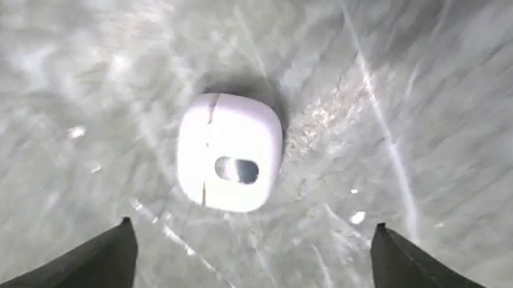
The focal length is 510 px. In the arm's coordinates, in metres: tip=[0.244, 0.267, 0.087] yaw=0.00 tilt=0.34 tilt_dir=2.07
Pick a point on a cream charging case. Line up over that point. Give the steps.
Cream charging case: at (229, 143)
Spot straight below the gripper: (294, 108)
Error right in the image ≈ -0.023 m
Error up in the image ≈ -0.007 m
Image right, in the arm's axes = (cos(yaw), sin(yaw)) = (cos(0.00), sin(0.00)) = (1.000, 0.000)
Image up, in the arm's axes = (-sin(yaw), cos(yaw)) = (0.000, 1.000)
Move = error right * image right + error up * image up = -0.023 * (1.000, 0.000) + (-0.007) * (0.000, 1.000) = (-0.023, -0.007) m
Goal = tip + move = (0.244, 0.267) + (-0.023, -0.007) = (0.221, 0.260) m
Length of the move = sqrt((-0.023)^2 + (-0.007)^2) = 0.024 m
Lined up to begin with (within 0.02 m)? 0.024 >= 0.02, so no
